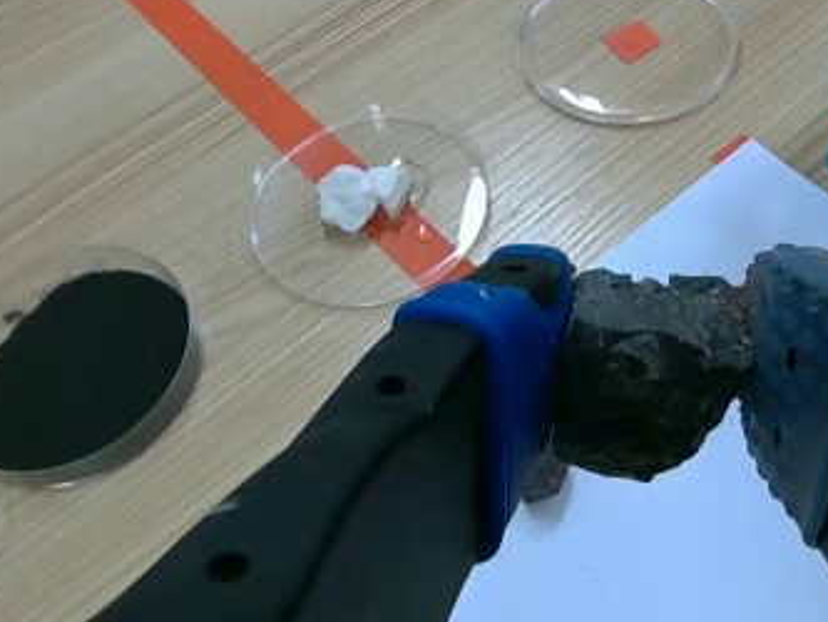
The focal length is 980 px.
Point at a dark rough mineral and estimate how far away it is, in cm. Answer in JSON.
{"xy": [657, 362], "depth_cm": 12.0}
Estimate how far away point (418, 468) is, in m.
0.094
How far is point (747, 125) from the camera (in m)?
0.381
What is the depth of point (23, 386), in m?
0.330
